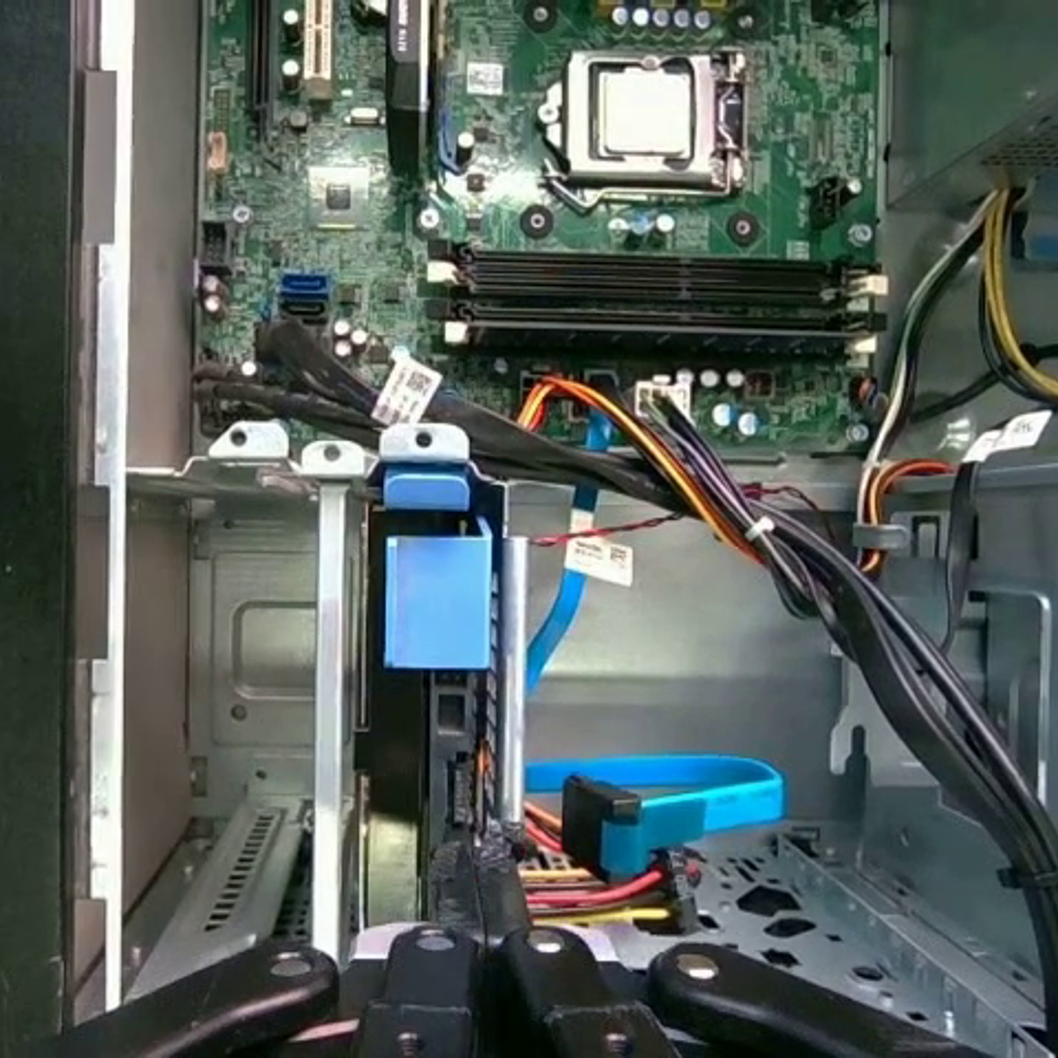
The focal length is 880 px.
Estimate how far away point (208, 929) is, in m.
0.218
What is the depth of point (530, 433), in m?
0.244
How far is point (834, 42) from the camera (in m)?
0.314
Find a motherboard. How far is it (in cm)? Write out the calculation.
Position in the image: (505, 192)
Endpoints: (201, 229), (876, 229)
Size in the image = 876 - 201 = 675 px
Actual size ≈ 23.9 cm
Distance = focal length * actual size / size in the image = 880 * 23.9 / 675 = 31.2 cm
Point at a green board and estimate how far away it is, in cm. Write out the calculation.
Position in the image: (810, 93)
Endpoints: (232, 228), (873, 228)
Size in the image = 873 - 232 = 641 px
Actual size ≈ 22.9 cm
Distance = focal length * actual size / size in the image = 880 * 22.9 / 641 = 31.4 cm
